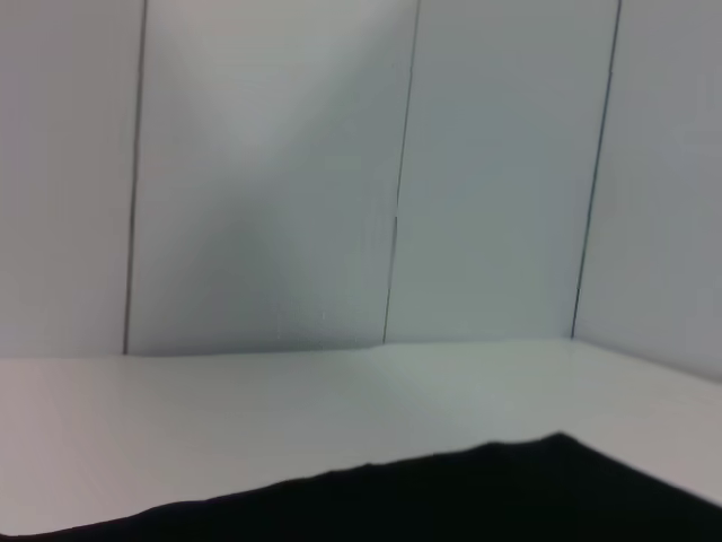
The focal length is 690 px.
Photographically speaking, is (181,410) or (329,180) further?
(329,180)

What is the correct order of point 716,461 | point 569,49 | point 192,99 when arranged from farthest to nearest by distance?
point 569,49
point 192,99
point 716,461

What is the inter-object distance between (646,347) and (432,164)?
463mm

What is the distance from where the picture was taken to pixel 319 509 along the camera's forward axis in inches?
19.94

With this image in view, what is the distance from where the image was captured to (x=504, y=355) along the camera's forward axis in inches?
42.53

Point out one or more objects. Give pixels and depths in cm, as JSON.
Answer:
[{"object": "black shirt", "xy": [474, 497], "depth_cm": 54.8}]

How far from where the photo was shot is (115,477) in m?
0.536

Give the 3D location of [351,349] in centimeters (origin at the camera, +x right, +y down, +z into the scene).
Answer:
(-0.4, 11.2, 103.4)

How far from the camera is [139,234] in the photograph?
880mm

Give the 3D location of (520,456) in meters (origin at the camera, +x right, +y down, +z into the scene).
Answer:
(0.155, 0.169, 0.644)

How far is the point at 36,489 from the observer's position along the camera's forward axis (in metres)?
0.507

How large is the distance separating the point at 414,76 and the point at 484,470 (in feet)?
2.107

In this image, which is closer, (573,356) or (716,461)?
(716,461)

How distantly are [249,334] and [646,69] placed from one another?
2.598 ft

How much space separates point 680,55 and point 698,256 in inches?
12.84

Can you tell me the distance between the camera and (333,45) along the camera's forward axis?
0.970m

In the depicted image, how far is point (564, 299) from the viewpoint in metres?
1.255

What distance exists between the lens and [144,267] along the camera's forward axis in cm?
89.0
